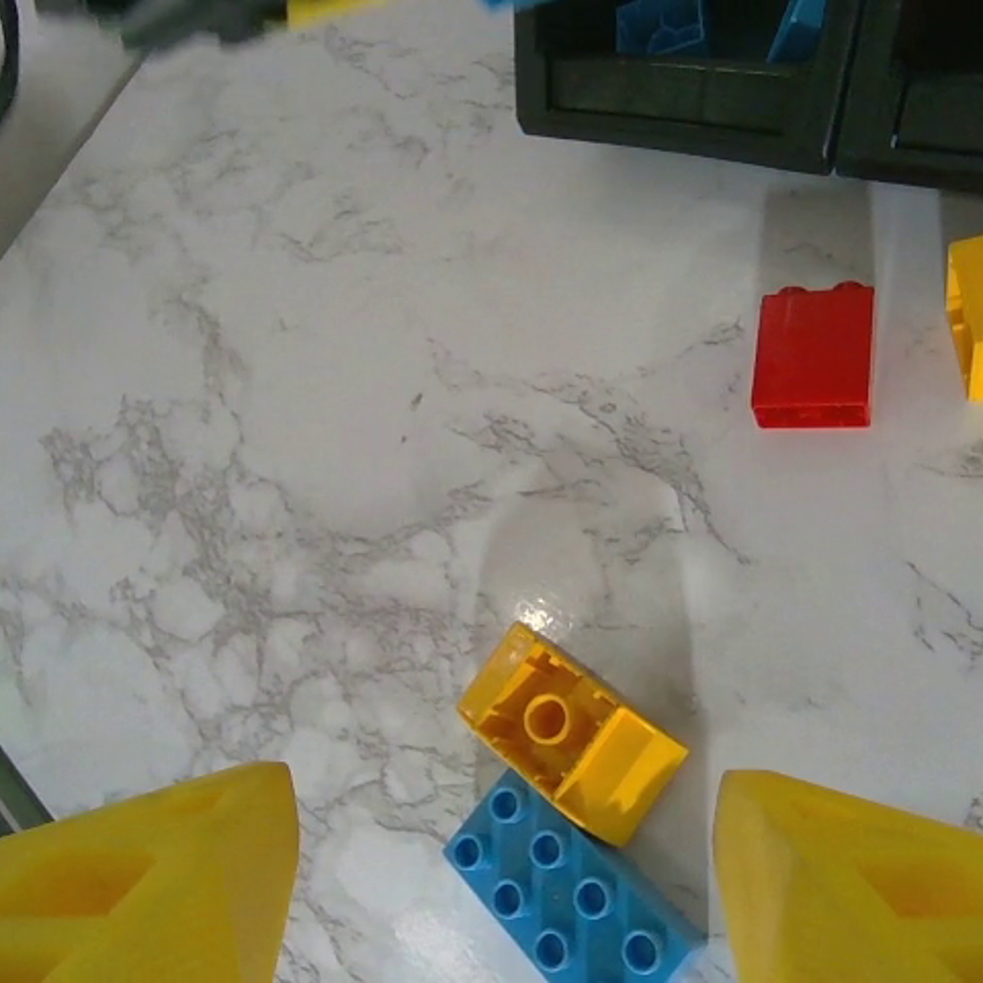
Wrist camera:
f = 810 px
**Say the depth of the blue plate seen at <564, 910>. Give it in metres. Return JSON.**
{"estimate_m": 0.199}

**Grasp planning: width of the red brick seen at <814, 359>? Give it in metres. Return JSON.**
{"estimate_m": 0.031}

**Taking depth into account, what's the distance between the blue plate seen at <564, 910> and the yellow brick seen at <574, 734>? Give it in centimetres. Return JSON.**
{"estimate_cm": 4.3}

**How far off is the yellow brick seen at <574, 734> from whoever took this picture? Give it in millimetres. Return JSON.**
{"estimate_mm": 214}

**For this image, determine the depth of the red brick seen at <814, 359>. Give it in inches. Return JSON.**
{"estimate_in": 9.0}

